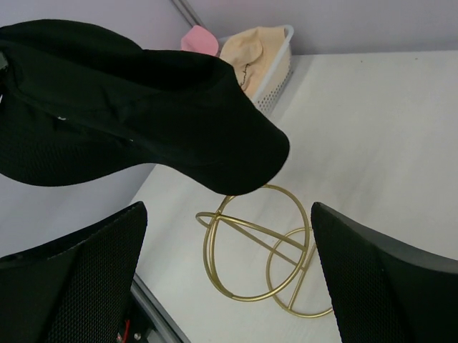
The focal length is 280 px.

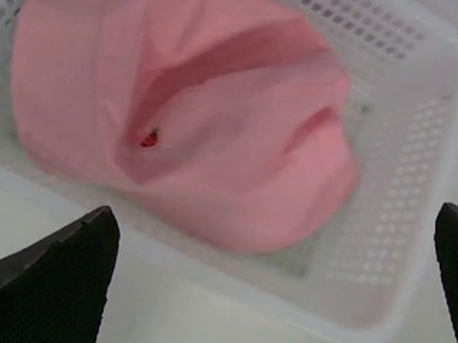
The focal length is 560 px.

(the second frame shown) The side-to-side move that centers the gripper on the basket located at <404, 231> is 92 mm to the right.
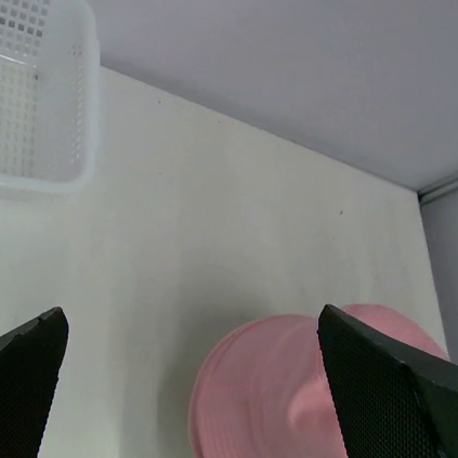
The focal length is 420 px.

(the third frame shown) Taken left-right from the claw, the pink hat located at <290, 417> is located 78 mm to the right.
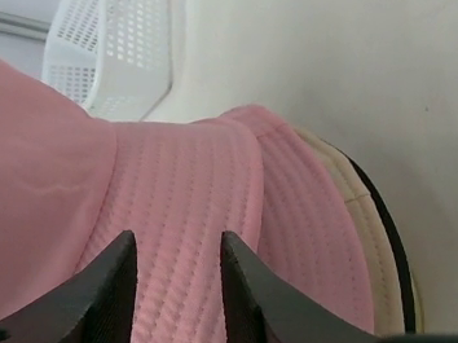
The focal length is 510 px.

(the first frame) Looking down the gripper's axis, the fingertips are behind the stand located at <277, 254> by 122 mm.
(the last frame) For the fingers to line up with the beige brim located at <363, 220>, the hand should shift 75 mm to the right.
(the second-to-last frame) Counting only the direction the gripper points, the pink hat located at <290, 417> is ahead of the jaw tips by 39 mm.
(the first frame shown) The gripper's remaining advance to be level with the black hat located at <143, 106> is 93 mm.
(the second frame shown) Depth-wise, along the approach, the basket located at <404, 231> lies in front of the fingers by 128 mm.
